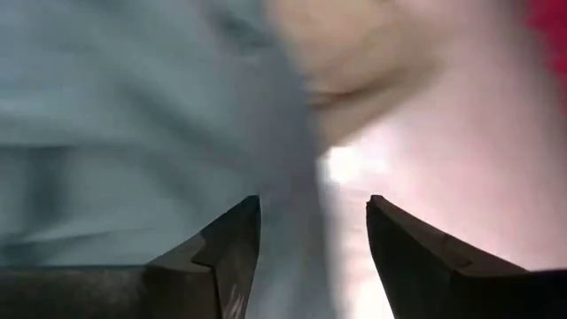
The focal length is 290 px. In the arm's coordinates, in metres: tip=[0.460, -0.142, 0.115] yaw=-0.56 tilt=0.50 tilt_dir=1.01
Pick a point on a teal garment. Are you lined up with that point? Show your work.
Teal garment: pixel (156, 128)
Spot straight below the gripper: (299, 206)
Offset right in the picture ≈ -0.095 m
Offset up in the picture ≈ 0.049 m
Picture right, in the arm's axes = (cos(yaw), sin(yaw)) = (cos(-0.56), sin(-0.56)) = (0.847, -0.531)
Picture up, in the arm's axes = (-sin(yaw), cos(yaw)) = (0.531, 0.847)
Move = offset right × picture right + offset up × picture up = -0.095 × (0.847, -0.531) + 0.049 × (0.531, 0.847) = (-0.054, 0.092) m
New position = tip + move = (0.460, -0.142) + (-0.054, 0.092) = (0.406, -0.050) m
Length of the move = √((-0.054)² + 0.092²) = 0.107 m
Lined up (within 0.02 m)? 0.107 ≥ 0.02, so no
